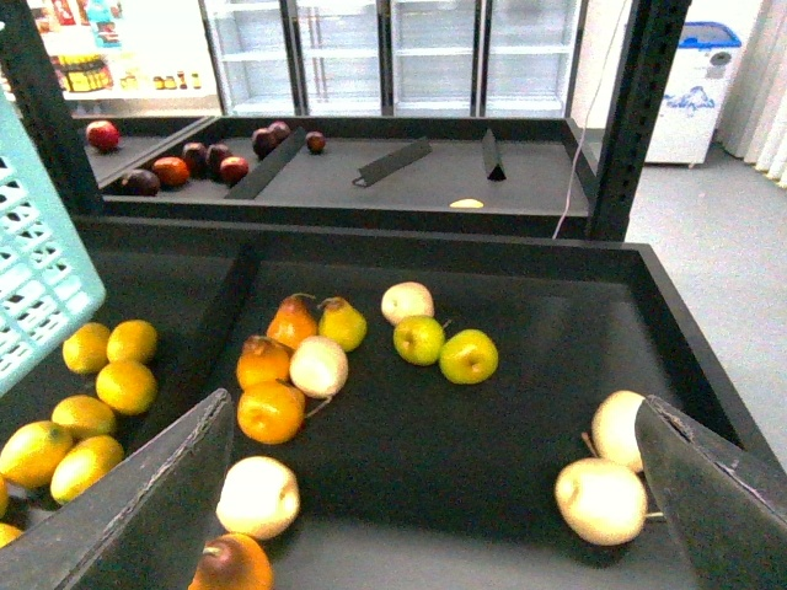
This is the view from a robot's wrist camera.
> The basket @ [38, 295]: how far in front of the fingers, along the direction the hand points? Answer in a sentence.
Counting only the direction the gripper points, the basket @ [38, 295] is ahead of the jaw tips by 24 cm.
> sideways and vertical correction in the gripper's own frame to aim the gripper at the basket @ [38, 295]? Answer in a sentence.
It's 28 cm to the left and 11 cm down in the gripper's frame.
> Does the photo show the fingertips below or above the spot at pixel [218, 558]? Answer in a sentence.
The fingertips appear above the spot at pixel [218, 558] in the photo.
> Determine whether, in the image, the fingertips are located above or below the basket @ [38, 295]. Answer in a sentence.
In the image, the fingertips are below the basket @ [38, 295].
